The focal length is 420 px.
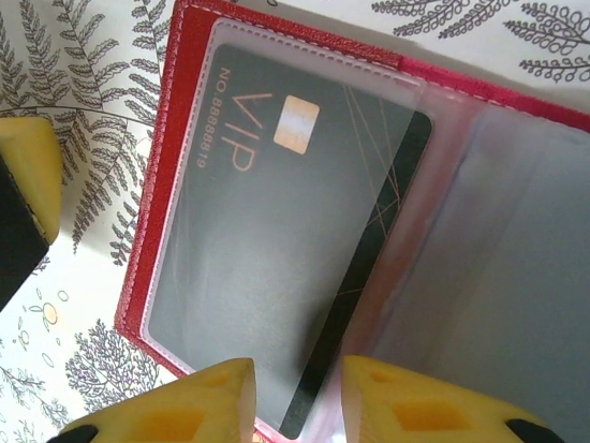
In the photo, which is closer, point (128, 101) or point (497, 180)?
point (497, 180)

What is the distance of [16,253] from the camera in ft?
0.376

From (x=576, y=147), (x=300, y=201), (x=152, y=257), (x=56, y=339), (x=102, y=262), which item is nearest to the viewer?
(x=576, y=147)

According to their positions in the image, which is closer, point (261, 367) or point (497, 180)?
point (497, 180)

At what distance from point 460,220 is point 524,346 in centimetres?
2.8

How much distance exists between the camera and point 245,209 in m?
0.107

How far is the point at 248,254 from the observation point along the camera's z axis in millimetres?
109

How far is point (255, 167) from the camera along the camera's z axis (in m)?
0.104

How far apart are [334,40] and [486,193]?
46mm

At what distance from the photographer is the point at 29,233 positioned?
0.116 metres

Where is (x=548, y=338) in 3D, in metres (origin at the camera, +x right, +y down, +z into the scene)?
(0.049, 0.023, 0.081)

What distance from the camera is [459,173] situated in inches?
3.26

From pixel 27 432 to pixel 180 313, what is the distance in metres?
0.137

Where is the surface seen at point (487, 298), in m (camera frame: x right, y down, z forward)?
(0.039, 0.016, 0.085)

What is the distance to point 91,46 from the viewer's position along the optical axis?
0.426ft

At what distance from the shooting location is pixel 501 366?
86 mm

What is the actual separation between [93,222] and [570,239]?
0.451 ft

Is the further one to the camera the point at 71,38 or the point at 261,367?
the point at 71,38

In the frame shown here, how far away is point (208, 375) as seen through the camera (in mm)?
81

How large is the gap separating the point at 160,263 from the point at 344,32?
0.264 feet

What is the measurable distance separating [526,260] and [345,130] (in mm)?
45

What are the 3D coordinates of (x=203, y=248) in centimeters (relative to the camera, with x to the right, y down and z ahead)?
(-2.5, 0.7, 11.5)

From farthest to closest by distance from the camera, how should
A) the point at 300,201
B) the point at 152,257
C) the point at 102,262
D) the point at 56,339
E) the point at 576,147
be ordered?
the point at 56,339, the point at 102,262, the point at 152,257, the point at 300,201, the point at 576,147
